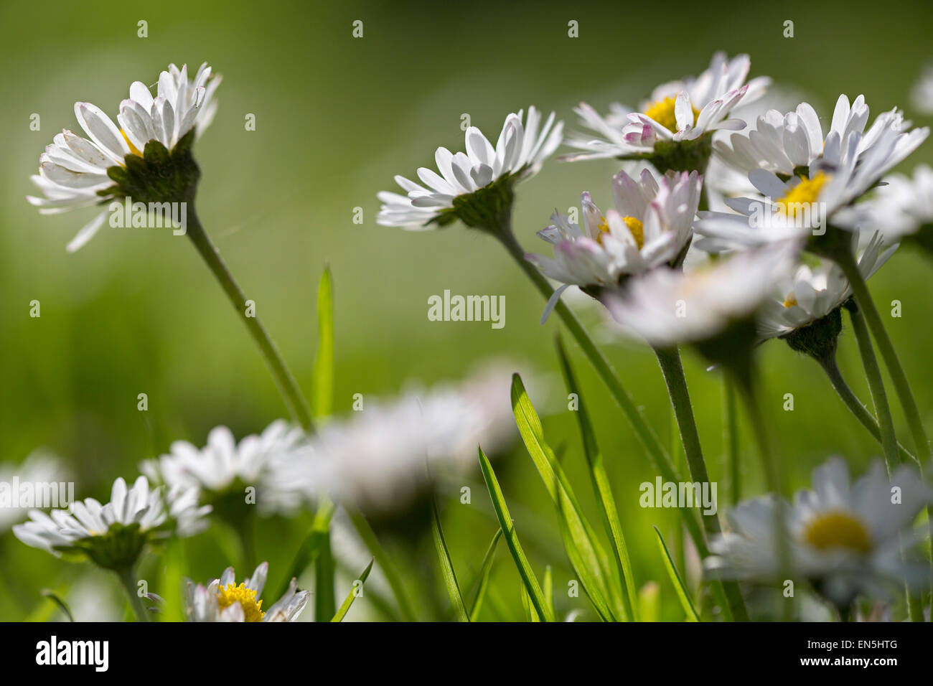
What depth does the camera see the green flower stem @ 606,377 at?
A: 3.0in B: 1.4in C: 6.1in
C: 6.1in
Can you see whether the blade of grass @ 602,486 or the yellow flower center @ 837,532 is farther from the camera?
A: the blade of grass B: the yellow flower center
A: the blade of grass
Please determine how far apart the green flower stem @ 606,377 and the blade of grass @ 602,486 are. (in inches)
0.5in.
